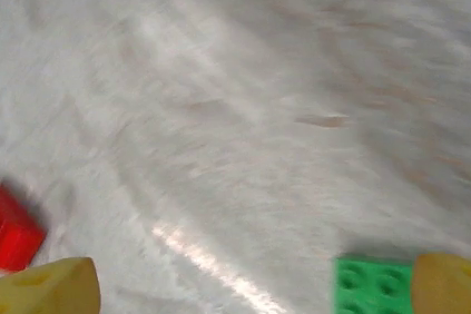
The displacement from the fingertips to the green lego at pixel (372, 288) in the end-effector frame is 51 mm to the right, 74 mm down and 65 mm forward.
